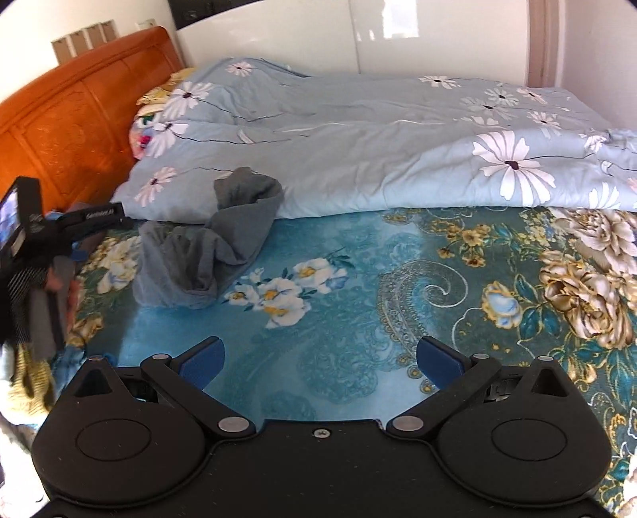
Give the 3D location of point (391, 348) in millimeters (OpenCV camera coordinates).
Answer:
(98, 111, 407)

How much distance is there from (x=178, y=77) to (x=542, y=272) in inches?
63.20

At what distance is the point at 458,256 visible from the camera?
480 millimetres

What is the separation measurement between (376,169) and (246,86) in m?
0.84

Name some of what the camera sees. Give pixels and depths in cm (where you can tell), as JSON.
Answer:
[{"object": "folded quilt", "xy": [358, 140], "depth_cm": 72.7}, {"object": "headboard", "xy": [68, 132]}, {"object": "bedsheet", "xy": [358, 319], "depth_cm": 44.9}, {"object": "crumpled garment", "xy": [207, 247], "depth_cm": 55.6}]

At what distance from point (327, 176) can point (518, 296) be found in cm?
44.9

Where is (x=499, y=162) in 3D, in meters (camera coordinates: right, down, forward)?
(0.387, -0.232, 0.540)

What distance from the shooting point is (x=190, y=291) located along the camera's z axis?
490 mm

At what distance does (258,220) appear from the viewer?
610 millimetres

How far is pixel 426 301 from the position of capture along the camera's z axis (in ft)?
1.45

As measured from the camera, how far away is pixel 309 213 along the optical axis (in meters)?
0.62

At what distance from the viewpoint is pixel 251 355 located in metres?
0.44

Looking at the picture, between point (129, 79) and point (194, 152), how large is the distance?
2.516 ft

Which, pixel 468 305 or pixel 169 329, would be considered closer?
pixel 468 305

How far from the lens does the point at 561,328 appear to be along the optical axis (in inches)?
13.64

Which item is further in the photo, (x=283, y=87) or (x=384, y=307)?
(x=283, y=87)

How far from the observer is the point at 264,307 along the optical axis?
499mm

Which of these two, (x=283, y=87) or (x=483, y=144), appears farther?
(x=283, y=87)
